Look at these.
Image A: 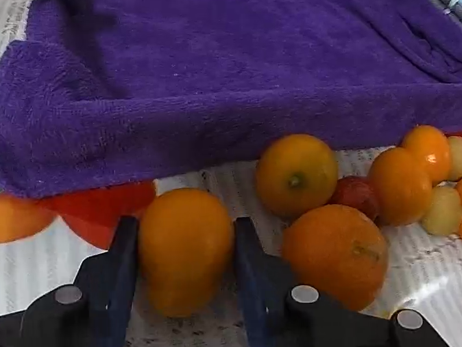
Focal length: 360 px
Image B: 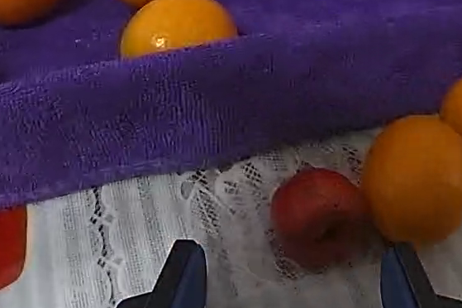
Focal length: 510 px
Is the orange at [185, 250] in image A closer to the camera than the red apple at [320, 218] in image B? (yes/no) yes
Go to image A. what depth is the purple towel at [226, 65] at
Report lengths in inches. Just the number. 8
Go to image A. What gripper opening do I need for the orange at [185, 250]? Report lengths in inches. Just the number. 1
